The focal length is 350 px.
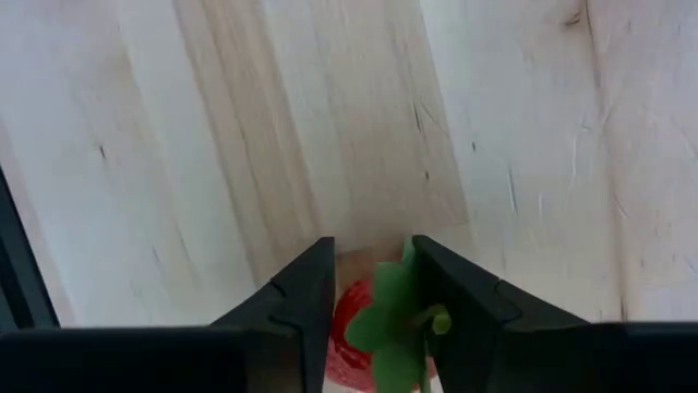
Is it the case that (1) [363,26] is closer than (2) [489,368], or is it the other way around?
(2) [489,368]

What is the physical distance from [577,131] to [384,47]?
60 millimetres

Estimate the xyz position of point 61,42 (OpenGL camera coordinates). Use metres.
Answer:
(-0.087, 0.047, -0.107)

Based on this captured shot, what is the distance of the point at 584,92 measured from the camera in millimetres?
99

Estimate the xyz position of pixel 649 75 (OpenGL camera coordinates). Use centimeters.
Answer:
(8.4, 3.3, -9.7)

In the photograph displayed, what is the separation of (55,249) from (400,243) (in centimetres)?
11.4

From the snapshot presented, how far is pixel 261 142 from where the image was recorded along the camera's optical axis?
0.352 ft

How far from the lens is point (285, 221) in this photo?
0.11m

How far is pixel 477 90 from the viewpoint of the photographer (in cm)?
10.1

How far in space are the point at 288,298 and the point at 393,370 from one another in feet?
0.13

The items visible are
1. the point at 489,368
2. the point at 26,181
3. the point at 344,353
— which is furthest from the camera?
the point at 26,181

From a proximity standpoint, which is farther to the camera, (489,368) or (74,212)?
(74,212)

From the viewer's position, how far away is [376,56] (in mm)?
101

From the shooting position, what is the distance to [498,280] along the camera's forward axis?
0.245 ft

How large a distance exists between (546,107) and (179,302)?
129 millimetres

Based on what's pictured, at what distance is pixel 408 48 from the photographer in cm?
10.1

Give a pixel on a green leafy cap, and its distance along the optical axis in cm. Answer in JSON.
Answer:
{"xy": [381, 321], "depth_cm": 8.9}

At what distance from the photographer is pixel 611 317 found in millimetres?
108
